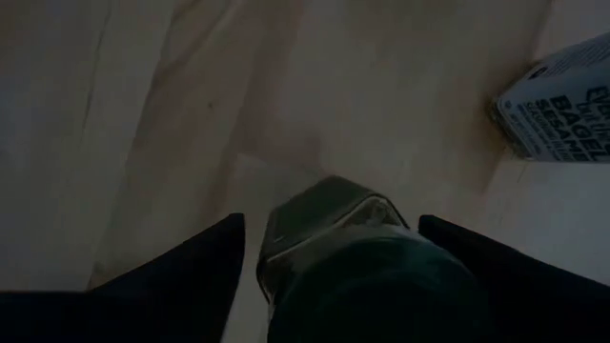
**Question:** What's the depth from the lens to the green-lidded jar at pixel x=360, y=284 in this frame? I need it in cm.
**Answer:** 6.4 cm

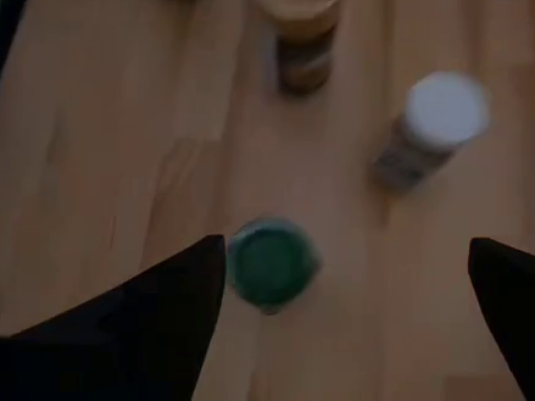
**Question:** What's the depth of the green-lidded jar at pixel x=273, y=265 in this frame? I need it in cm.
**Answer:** 19.5 cm

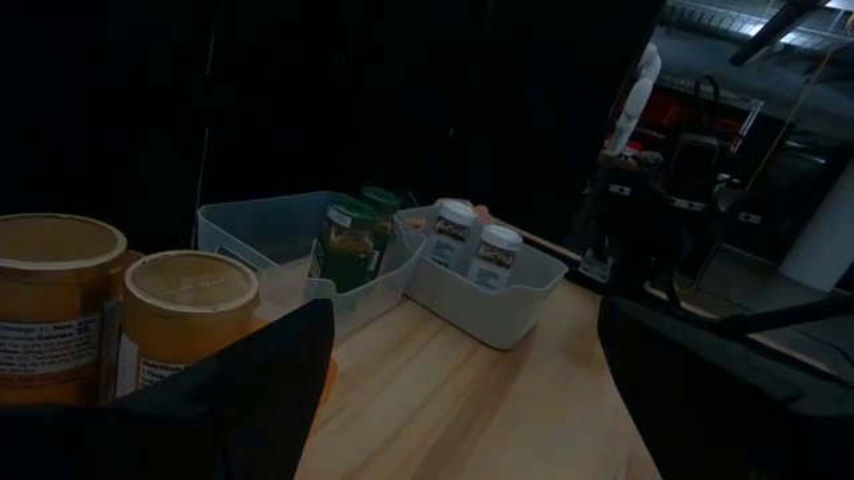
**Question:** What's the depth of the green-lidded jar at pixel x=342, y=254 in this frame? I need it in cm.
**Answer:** 37.8 cm

